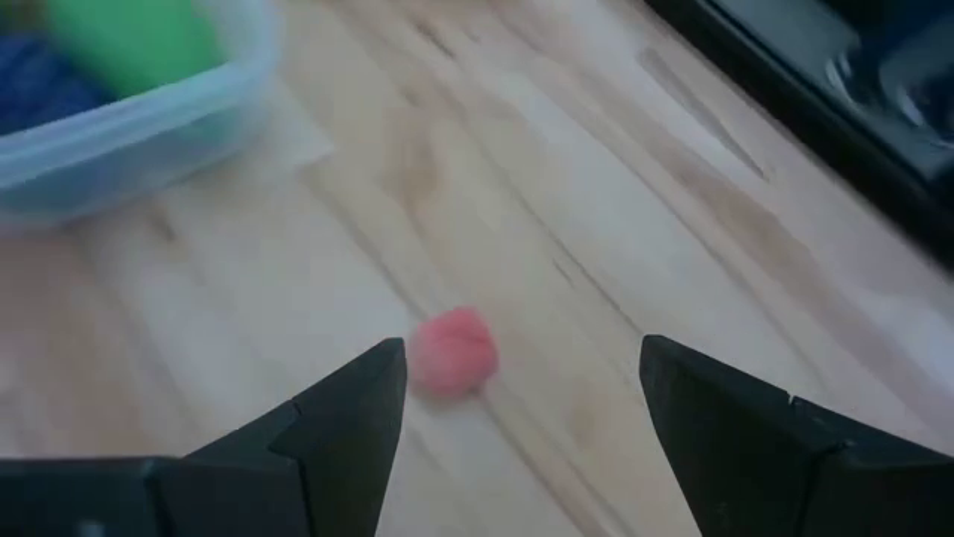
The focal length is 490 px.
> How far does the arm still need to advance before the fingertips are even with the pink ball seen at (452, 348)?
42 mm
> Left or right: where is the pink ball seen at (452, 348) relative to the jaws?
left
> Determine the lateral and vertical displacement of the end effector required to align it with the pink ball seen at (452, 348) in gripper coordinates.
19 mm to the left, 22 mm down
